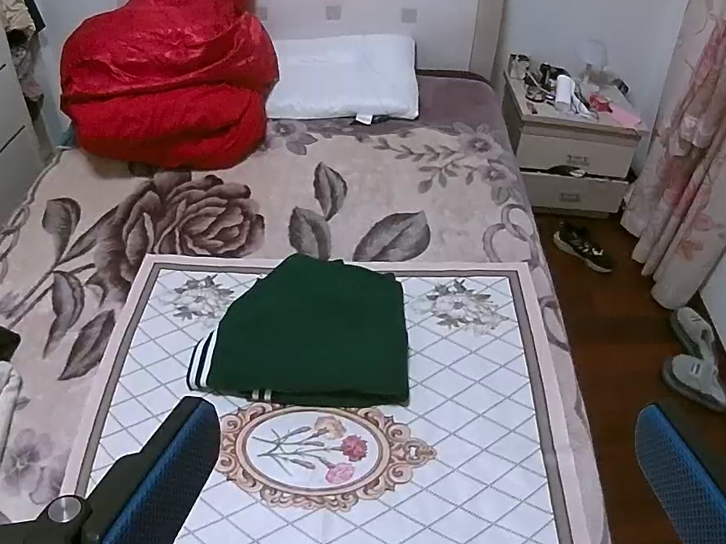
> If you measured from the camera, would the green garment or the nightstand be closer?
green garment
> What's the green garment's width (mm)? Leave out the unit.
323
